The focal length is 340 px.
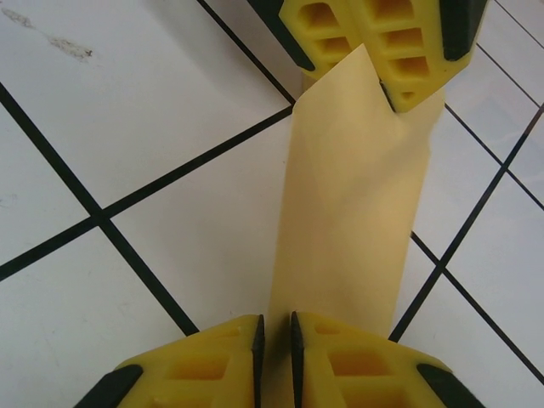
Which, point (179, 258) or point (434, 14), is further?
point (179, 258)

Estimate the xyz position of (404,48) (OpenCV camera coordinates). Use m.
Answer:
(0.035, -0.042, 0.088)

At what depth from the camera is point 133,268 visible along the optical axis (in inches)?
4.11

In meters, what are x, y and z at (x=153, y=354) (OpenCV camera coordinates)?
(-0.024, 0.030, 0.069)

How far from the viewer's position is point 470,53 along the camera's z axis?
0.084 m

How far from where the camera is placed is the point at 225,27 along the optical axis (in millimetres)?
165

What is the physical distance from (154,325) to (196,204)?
43mm

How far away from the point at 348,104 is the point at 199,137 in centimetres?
6.2

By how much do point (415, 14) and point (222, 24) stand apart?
117 millimetres

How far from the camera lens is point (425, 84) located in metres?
0.100

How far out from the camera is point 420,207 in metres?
0.163

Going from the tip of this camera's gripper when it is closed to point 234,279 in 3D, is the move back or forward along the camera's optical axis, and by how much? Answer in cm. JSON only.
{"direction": "forward", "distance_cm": 2.2}

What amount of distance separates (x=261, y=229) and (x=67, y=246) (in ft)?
0.208

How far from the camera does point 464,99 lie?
22.2 centimetres

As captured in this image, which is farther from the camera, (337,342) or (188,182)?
(188,182)

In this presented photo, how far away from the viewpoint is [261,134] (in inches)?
5.73

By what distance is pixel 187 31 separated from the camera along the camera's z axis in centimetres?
15.5

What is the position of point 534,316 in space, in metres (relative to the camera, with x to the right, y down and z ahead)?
(0.127, 0.053, 0.161)

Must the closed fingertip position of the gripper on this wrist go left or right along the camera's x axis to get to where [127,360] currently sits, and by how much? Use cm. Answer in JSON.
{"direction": "left", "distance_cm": 3.1}

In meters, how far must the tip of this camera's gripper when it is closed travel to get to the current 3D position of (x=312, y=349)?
0.025

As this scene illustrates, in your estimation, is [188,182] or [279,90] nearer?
[188,182]

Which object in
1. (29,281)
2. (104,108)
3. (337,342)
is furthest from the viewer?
(104,108)

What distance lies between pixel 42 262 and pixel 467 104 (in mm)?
247

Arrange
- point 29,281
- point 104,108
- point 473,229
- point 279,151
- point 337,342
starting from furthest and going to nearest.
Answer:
point 473,229 → point 279,151 → point 104,108 → point 29,281 → point 337,342

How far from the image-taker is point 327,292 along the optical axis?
11.3cm

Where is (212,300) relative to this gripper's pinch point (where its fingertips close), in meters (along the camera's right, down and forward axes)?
(-0.021, -0.004, 0.016)

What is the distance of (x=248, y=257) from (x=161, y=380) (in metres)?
0.062
